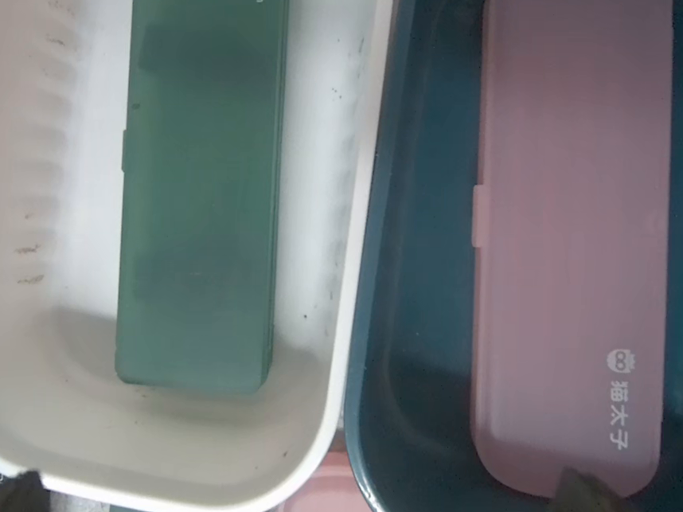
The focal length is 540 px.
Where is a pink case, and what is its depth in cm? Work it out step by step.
Location: (571, 197)
Edges: (474, 218), (667, 224)
Apparent size = √((667 − 474)² + (224 − 218)²) = 193 px
Real size ≈ 7.7 cm
Distance from the camera = focal length × real size ÷ apparent size = 540 × 7.7 ÷ 193 = 21.5 cm
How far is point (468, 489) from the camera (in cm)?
22.2
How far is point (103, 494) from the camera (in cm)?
20.2
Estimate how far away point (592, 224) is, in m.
0.220
